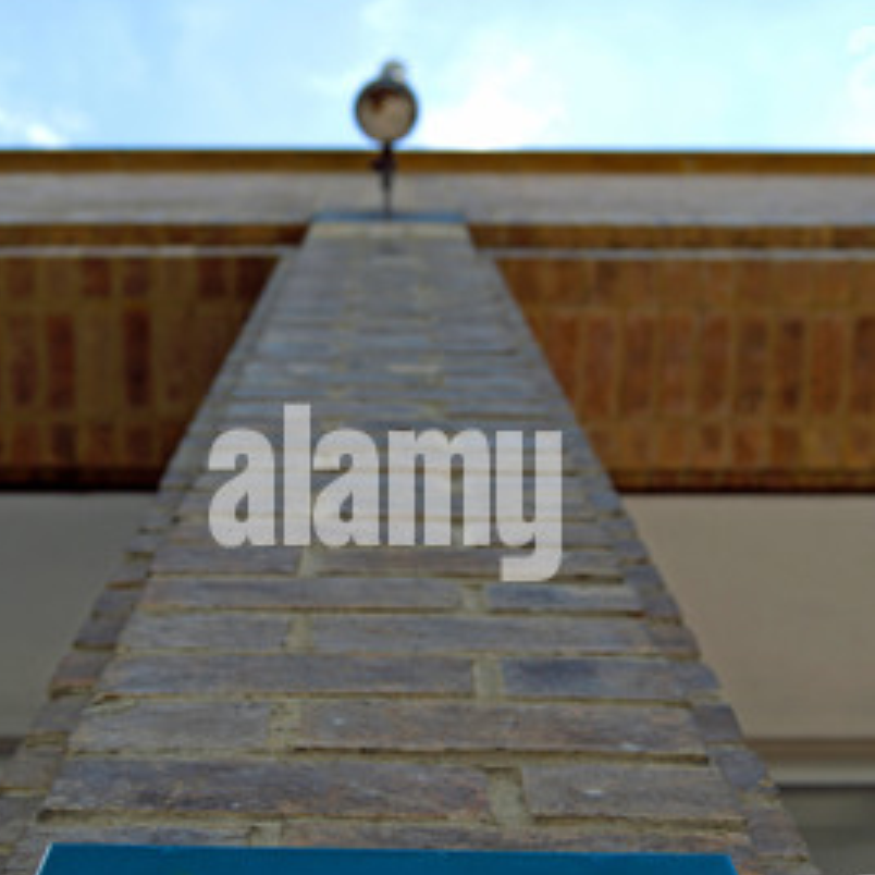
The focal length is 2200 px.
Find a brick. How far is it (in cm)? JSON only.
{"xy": [269, 788], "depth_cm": 110.5}
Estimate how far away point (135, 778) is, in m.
1.110
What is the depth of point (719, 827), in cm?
108.8
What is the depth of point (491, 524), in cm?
137.1
